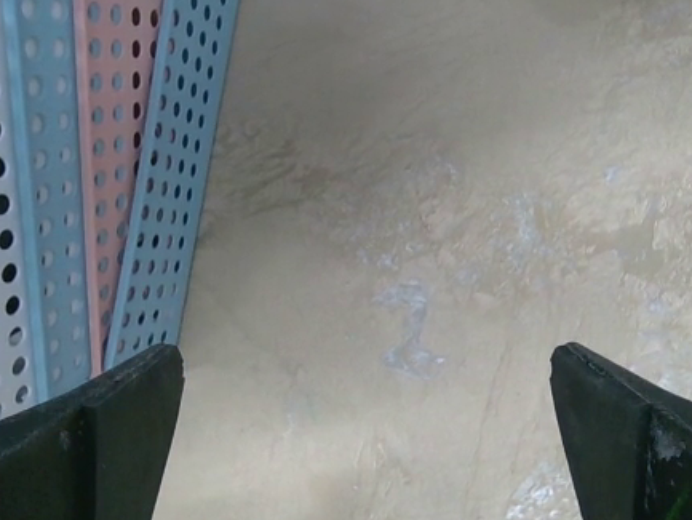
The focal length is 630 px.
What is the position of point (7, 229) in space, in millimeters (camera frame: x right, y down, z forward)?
(-136, -12, 257)

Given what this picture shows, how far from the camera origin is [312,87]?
392 millimetres

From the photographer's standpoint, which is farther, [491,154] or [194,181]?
[194,181]

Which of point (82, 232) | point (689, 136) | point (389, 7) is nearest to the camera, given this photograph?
point (82, 232)

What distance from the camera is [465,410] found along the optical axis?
360 mm

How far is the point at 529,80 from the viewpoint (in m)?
0.35

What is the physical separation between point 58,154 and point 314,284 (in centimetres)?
16.5

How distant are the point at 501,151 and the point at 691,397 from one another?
0.17m

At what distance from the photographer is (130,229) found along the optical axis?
13.04 inches

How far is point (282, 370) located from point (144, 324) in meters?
0.09

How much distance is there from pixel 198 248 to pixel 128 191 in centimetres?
9.2

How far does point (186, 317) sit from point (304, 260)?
9.0 cm

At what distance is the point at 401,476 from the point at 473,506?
0.04 metres

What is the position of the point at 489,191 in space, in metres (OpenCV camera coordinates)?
(0.082, -0.039, 0.359)

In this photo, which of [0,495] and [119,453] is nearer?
[0,495]

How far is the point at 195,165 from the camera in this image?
15.24 inches

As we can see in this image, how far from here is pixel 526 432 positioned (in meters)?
0.35

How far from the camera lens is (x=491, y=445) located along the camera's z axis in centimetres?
35.5

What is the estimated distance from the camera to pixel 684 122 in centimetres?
32.9

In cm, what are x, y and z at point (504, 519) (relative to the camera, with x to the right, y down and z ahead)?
(9.1, 15.0, 35.1)

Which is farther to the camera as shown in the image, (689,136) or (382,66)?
(382,66)

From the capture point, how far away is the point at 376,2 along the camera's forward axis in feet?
1.25

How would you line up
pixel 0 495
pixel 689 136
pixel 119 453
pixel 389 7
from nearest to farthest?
pixel 0 495 → pixel 119 453 → pixel 689 136 → pixel 389 7
